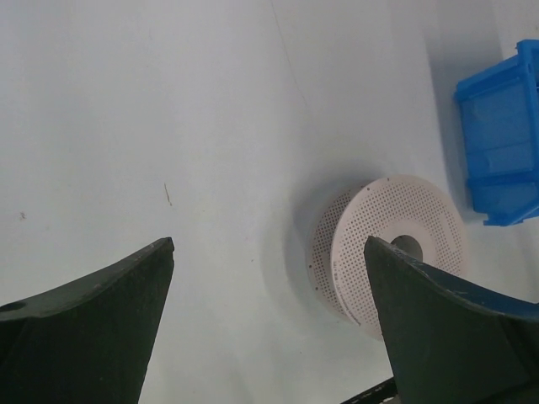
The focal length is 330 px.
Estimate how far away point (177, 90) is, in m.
0.374
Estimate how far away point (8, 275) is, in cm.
31.4
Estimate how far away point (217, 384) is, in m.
0.377
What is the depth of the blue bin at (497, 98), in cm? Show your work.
Actual span ≈ 22.3 cm
Opposite edges: (496, 65), (496, 225)
Span in pixels = 225 − 65 = 160 px
Distance from the camera = focal length × actual span / span in pixels = 330 × 22.3 / 160 = 46.0 cm
